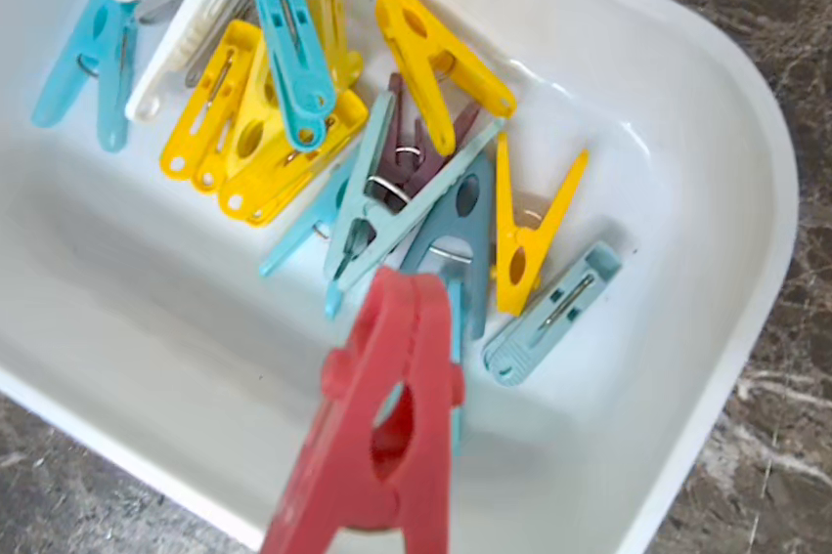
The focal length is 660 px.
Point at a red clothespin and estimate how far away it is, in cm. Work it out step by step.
Position in the image: (369, 479)
Edge pixels: (292, 473), (447, 525)
Size in the image = √((447 - 292)² + (525 - 473)²) = 163 px
Physical size ≈ 2.0 cm
Distance = focal length · physical size / size in the image = 660 · 2.0 / 163 = 8.1 cm
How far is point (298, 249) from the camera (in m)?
0.234
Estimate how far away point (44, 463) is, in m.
0.247
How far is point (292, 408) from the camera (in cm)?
23.0
